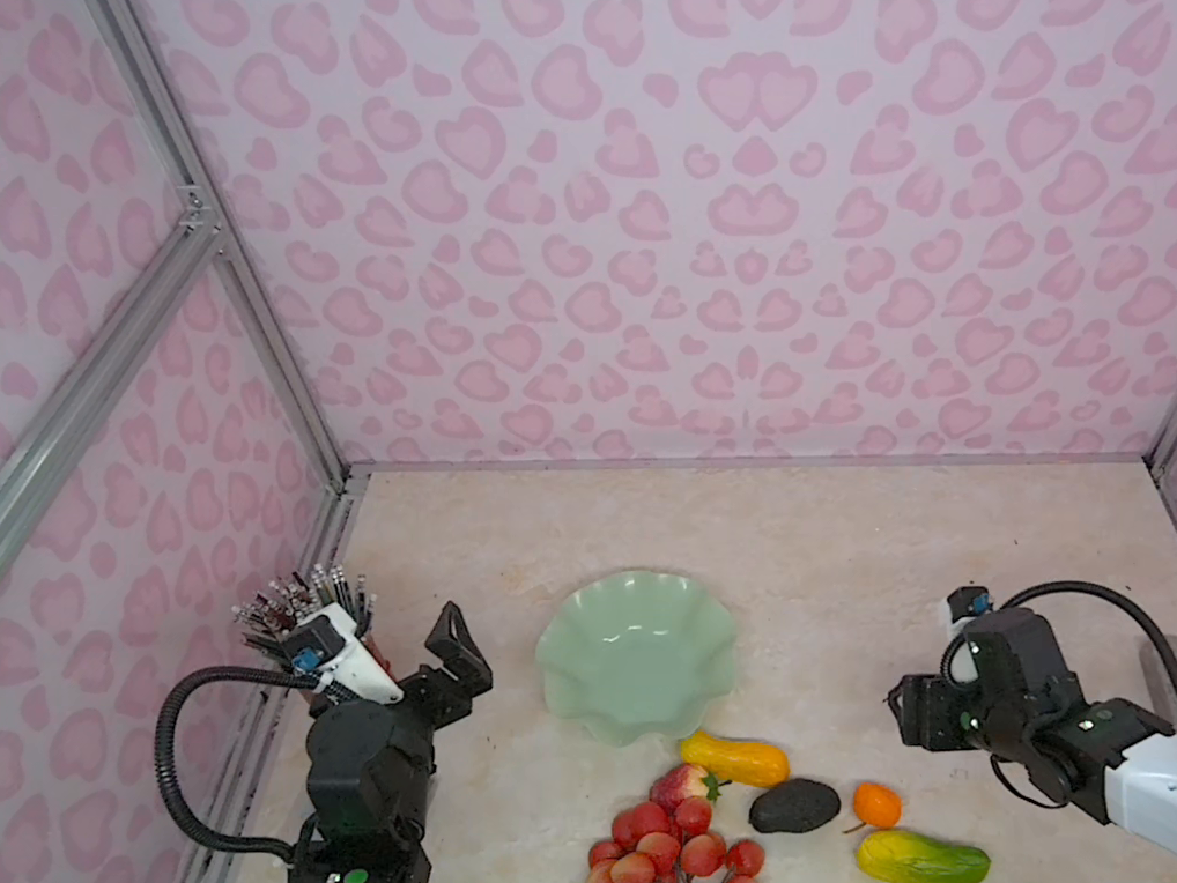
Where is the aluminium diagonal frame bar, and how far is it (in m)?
(184, 249), 0.893 m
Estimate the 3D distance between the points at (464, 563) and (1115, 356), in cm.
89.9
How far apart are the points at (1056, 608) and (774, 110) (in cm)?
67.2
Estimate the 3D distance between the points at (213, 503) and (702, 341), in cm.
61.5
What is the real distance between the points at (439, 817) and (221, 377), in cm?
56.7
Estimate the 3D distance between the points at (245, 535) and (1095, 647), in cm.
104.4
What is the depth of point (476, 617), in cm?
108.2
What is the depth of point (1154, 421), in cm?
122.2
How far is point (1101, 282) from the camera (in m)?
1.06
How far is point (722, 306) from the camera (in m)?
1.08
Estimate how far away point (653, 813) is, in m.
0.85
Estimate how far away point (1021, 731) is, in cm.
67.7
